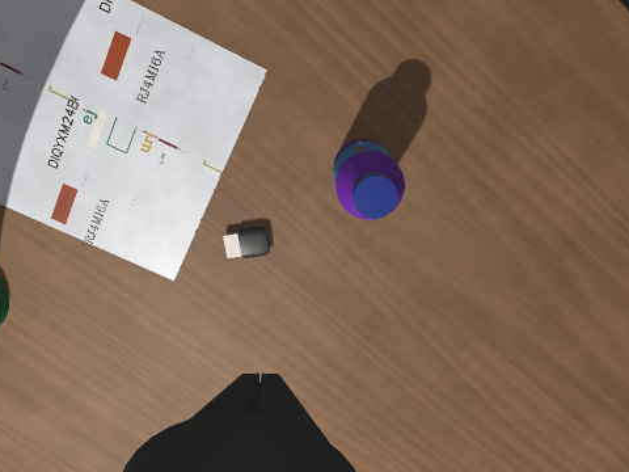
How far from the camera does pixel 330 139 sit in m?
0.44

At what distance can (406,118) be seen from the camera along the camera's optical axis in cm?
43.1

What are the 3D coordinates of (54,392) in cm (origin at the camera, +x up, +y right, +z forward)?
(-16.0, -26.6, 51.9)

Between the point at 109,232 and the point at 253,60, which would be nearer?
the point at 253,60

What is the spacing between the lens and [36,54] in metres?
0.41

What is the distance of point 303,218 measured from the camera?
459mm

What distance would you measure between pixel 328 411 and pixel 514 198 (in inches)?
10.91

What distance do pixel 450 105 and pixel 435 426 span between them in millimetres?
324

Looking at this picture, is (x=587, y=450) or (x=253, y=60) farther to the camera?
(x=587, y=450)

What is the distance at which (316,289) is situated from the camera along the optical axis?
0.48m

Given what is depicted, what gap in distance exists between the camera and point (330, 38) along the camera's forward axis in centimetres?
41.1

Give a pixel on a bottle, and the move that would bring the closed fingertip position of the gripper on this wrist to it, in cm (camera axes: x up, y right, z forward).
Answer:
(367, 180), offset (9.2, 5.5, 15.9)

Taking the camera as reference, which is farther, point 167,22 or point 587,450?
point 587,450

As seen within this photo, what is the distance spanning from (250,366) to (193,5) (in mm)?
331

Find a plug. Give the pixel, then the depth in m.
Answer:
(247, 243), 0.453 m

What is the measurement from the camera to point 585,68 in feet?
1.37

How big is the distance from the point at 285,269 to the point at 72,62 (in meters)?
0.25

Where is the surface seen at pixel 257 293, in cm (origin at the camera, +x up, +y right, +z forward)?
(-5.4, -5.4, 48.3)

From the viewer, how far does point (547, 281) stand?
0.48 m
